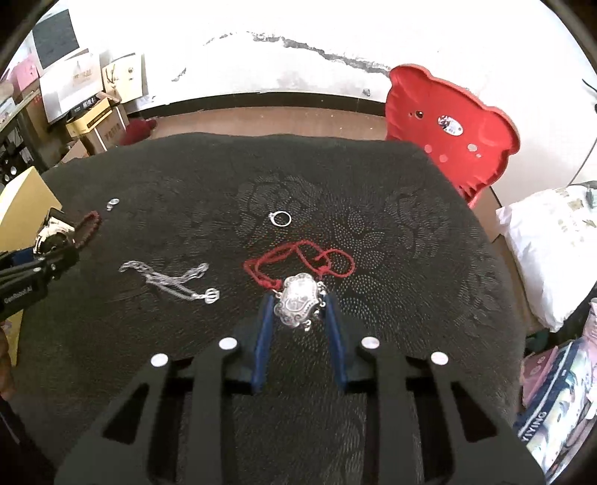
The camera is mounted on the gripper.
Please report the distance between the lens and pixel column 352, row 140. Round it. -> Approximately 0.32 m
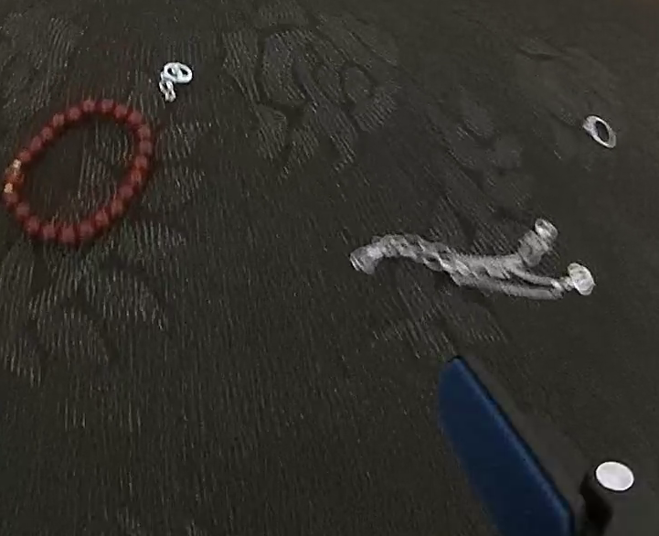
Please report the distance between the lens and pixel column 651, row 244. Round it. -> Approximately 0.28 m
